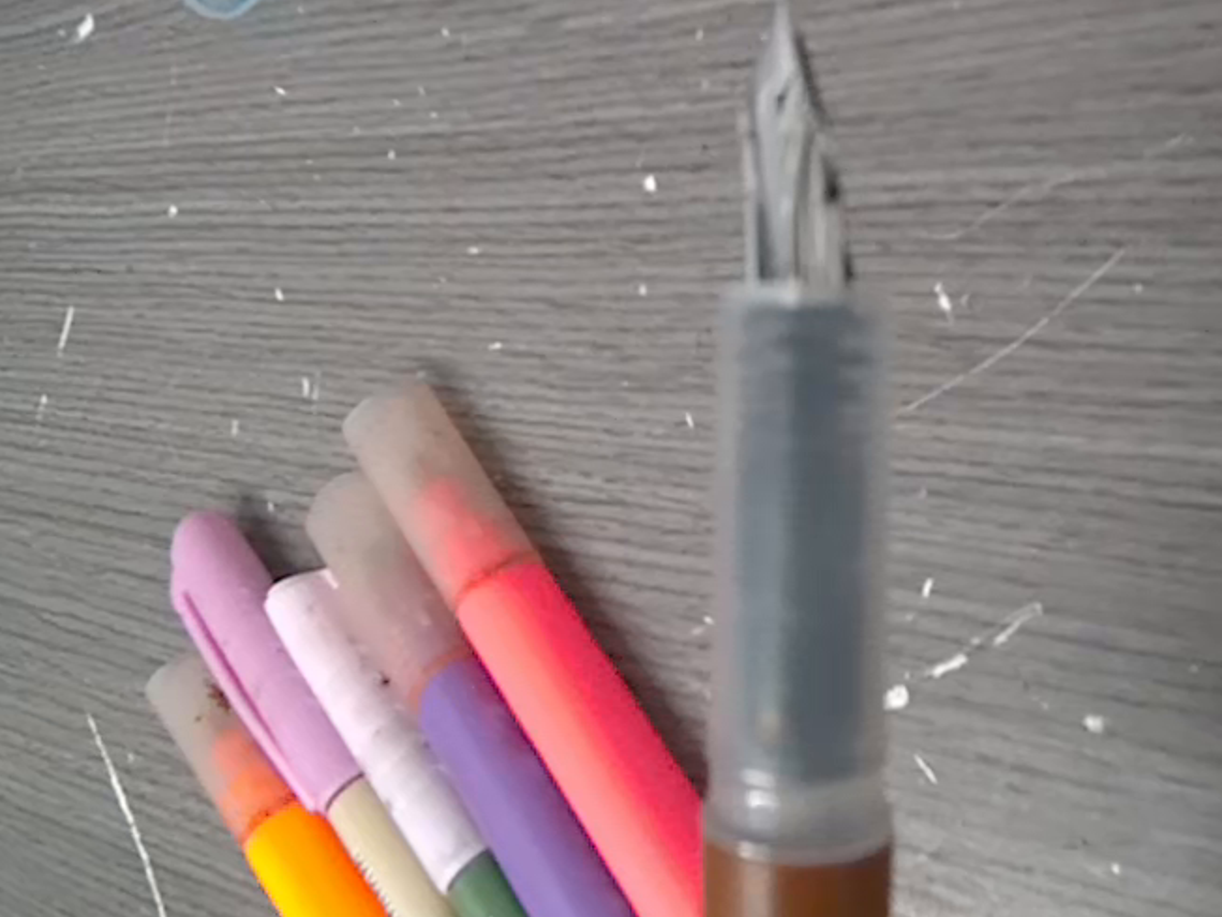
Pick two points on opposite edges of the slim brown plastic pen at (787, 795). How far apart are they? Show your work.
Actual span ≈ 1.0 cm
Opposite edges: (707, 795), (883, 795)
Span in the image = 883 − 707 = 176 px
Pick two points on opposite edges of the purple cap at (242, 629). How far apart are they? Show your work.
Actual span ≈ 5.6 cm
Opposite edges: (184, 520), (333, 800)
Span in the image = √((333 − 184)² + (800 − 520)²) = 317 px
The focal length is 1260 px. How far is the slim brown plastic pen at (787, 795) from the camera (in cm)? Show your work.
Distance = focal length × actual span / span in the image = 1260 × 1.0 / 176 = 7.2 cm
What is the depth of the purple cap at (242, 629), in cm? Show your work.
Distance = focal length × actual span / span in the image = 1260 × 5.6 / 317 = 22.3 cm
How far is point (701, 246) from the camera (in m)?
0.18
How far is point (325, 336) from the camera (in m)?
0.22
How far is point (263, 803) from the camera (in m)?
0.21
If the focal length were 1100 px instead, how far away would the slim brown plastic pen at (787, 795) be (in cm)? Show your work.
Distance = focal length × actual span / span in the image = 1100 × 1.0 / 176 = 6.2 cm
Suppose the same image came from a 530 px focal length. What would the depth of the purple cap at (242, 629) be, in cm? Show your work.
Distance = focal length × actual span / span in the image = 530 × 5.6 / 317 = 9.4 cm
